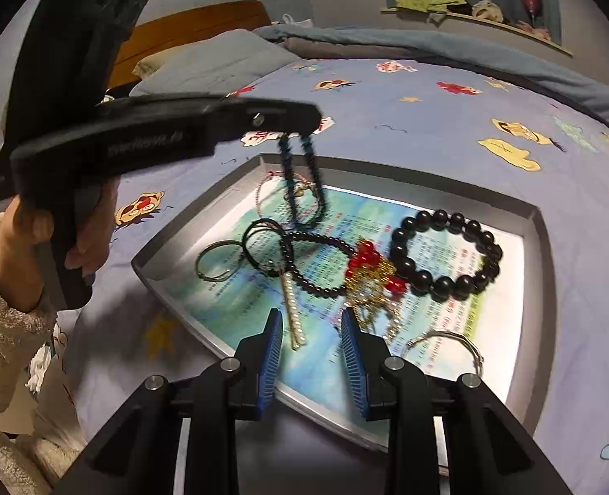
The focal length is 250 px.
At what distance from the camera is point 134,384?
0.155m

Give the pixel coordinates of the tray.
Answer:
(544,247)

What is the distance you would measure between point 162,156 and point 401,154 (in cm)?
27.7

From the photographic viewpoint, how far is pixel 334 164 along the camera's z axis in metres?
0.236

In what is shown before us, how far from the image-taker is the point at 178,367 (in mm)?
152

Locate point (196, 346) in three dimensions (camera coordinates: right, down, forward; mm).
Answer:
(-77, 70, 159)

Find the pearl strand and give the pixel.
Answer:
(292,310)

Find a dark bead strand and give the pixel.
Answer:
(316, 180)

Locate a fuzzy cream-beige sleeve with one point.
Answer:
(12,315)

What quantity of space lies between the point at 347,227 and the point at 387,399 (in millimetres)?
158

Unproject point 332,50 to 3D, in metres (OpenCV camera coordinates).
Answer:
(0.119, -0.893, 0.888)

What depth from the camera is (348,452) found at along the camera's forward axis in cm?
9.4

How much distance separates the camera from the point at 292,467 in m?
0.095

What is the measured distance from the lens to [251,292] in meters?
0.182

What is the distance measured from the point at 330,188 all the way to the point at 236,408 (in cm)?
22.1

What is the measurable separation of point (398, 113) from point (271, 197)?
28.9cm

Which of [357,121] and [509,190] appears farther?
[357,121]

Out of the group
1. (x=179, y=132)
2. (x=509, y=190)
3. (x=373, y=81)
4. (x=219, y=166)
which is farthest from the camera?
(x=373, y=81)

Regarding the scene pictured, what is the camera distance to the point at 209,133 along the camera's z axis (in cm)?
7.7

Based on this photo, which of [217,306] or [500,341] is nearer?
[500,341]

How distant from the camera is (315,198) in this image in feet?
0.813
